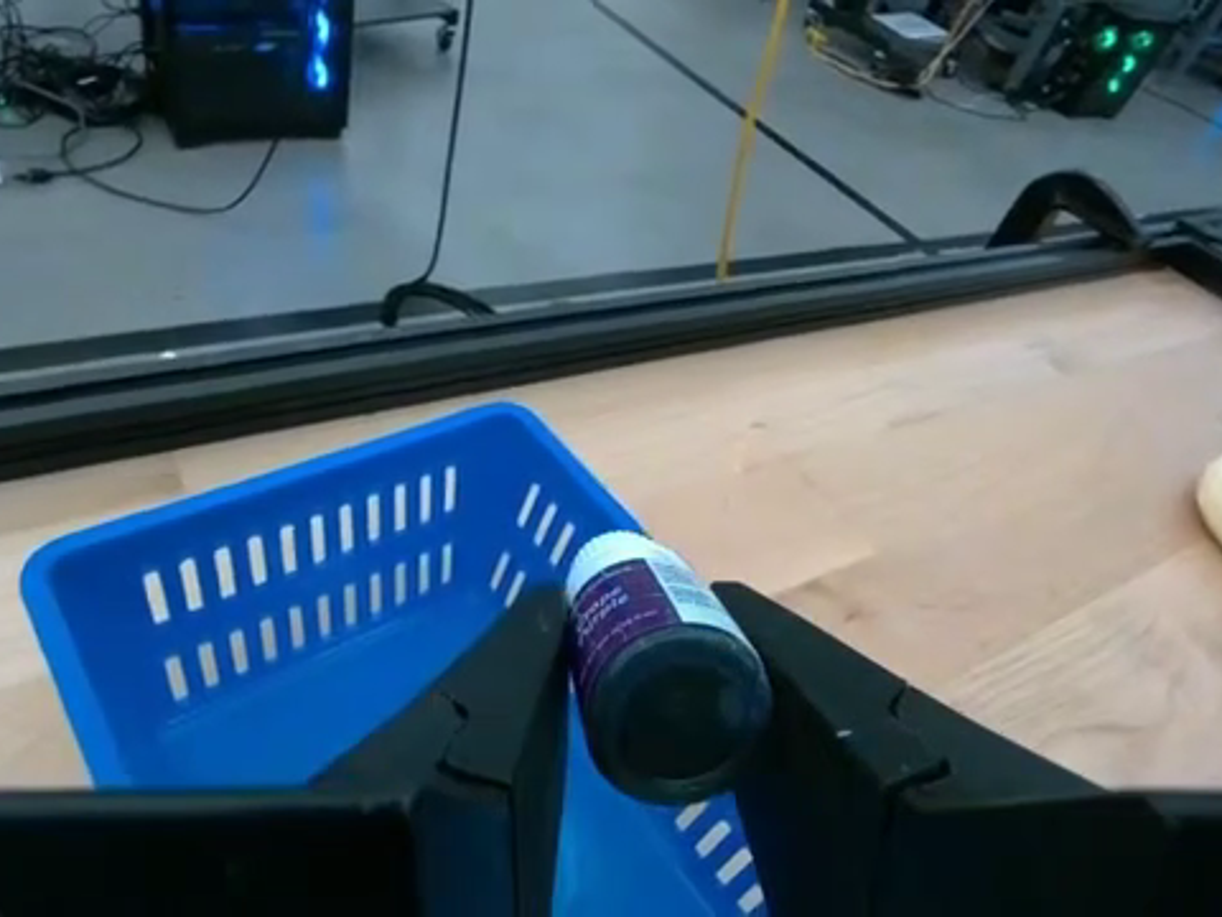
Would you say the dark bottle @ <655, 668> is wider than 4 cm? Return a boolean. false
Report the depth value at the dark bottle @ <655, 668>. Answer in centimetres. around 7.9 cm
